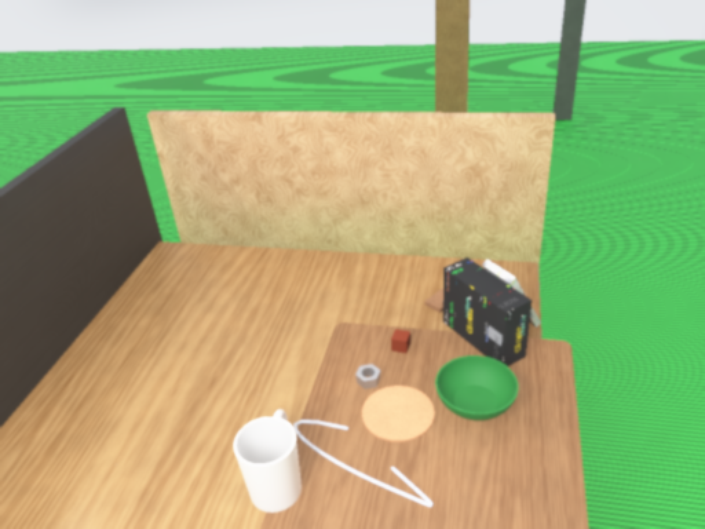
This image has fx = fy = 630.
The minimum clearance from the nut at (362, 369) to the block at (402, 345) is 54 mm.
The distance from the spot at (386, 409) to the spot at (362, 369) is 77 mm.
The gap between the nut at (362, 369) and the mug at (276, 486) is 140 mm.
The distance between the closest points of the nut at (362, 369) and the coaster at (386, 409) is 10 mm.
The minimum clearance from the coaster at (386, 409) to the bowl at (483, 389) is 17 mm.
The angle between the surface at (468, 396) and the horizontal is 0°.
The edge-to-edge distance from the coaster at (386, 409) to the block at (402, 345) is 74 mm.
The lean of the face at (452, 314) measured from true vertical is 0°.
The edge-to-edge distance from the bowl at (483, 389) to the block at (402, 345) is 85 mm.
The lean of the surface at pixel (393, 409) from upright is 90°.
